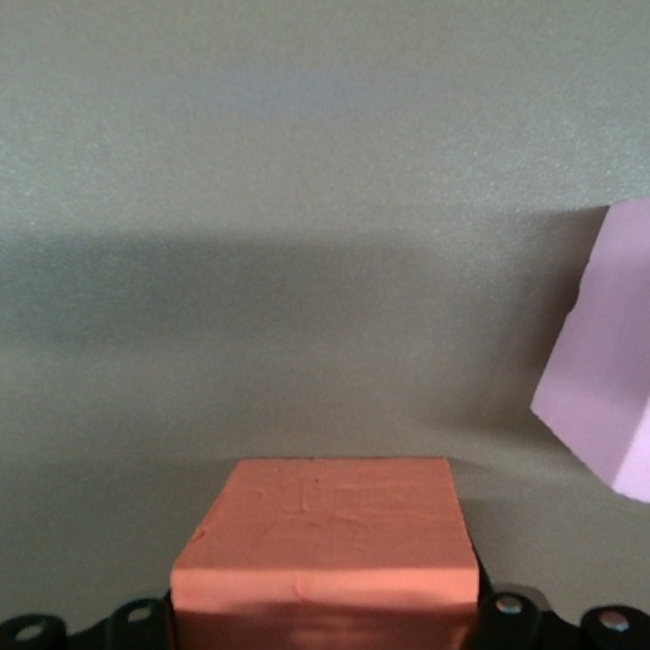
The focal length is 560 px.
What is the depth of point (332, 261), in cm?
15.3
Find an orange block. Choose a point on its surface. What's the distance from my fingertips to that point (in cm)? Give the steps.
Where the fingertips would meet: at (341, 548), depth ~ 16.4 cm
Orange block: at (327, 574), depth ~ 10.8 cm
Forward = object depth - fingertip depth = 10.8 - 16.4 = -5.6 cm
Right of the fingertips ~ 0.1 cm
Down from the fingertips ~ -1.5 cm
Distance = sqrt(forward**2 + right**2 + down**2) = sqrt((-5.6)**2 + 0.1**2 + (-1.5)**2) = 5.8 cm
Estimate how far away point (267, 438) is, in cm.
16.2
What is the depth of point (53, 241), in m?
0.152
